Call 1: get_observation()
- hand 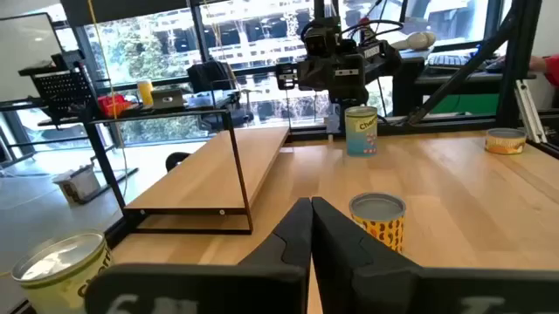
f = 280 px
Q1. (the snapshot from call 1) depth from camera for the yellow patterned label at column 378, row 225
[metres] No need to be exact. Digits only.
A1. 0.31

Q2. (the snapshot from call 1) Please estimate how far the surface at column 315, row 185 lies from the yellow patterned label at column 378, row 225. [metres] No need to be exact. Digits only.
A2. 0.22

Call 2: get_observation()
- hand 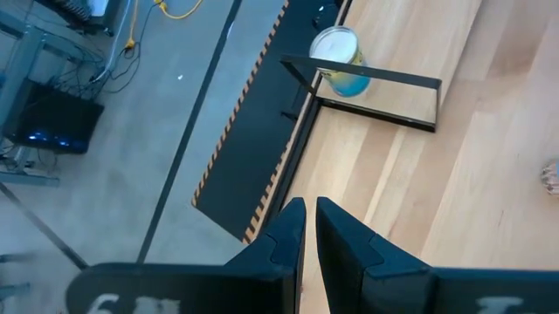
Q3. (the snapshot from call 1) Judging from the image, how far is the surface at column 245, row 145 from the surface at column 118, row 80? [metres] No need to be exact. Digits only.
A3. 3.51

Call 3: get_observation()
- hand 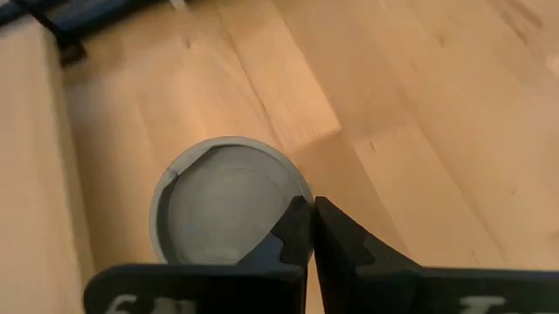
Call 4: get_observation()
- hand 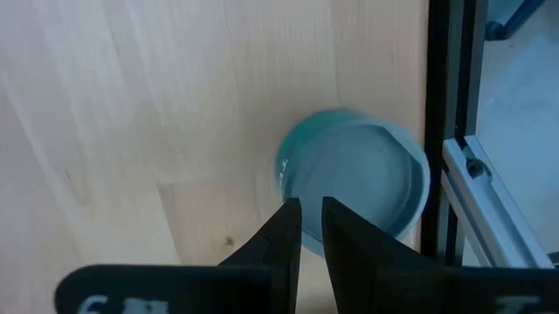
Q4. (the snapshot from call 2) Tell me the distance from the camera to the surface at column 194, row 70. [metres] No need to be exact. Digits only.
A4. 2.02

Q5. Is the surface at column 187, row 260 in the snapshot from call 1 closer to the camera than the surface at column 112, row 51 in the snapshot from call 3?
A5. No.

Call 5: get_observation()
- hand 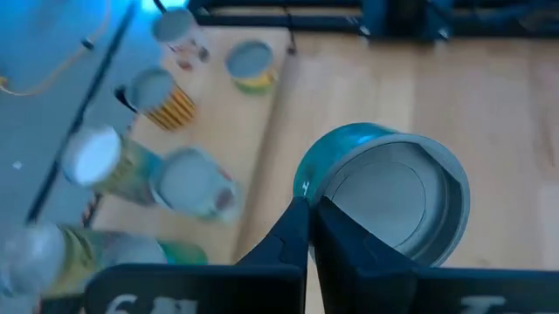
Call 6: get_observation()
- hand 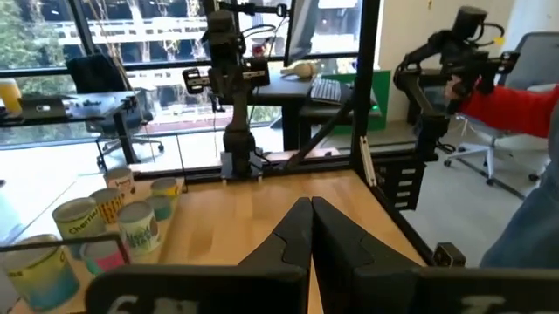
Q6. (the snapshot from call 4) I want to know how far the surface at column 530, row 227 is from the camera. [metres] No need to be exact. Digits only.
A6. 0.13

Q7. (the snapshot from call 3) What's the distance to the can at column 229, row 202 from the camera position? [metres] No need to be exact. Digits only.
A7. 0.12

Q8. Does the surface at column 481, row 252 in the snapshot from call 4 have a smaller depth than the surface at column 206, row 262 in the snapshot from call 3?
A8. No.

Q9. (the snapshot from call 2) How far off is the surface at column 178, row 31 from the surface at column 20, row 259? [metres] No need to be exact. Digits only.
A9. 2.55

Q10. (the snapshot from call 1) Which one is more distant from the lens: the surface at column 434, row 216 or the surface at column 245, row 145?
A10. surface at column 245, row 145

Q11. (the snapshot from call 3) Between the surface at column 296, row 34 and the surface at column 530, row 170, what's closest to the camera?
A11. surface at column 530, row 170

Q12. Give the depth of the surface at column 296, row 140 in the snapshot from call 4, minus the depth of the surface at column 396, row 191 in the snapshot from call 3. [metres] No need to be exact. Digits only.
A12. -0.06

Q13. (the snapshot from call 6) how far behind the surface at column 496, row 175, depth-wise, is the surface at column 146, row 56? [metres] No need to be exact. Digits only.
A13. 0.48

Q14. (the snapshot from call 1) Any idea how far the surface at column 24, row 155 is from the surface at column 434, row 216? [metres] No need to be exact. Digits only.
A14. 5.23

